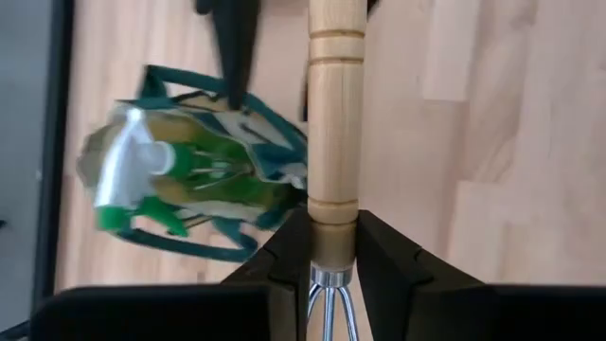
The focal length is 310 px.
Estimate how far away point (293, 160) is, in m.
0.216
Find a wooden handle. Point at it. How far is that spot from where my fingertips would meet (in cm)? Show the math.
Where the fingertips would meet: at (334, 227), depth ≈ 11.0 cm
Wooden handle: at (337, 15), depth ≈ 8.3 cm
Ahead = object depth - fingertip depth = 8.3 - 11.0 = -2.7 cm
Right of the fingertips ≈ -0.1 cm
Down from the fingertips ≈ -6.2 cm
Total distance = sqrt(ahead^2 + right^2 + down^2) = sqrt((-2.7)^2 + (-0.1)^2 + (-6.2)^2) = 6.8 cm
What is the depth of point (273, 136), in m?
0.223
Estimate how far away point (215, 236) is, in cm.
38.3
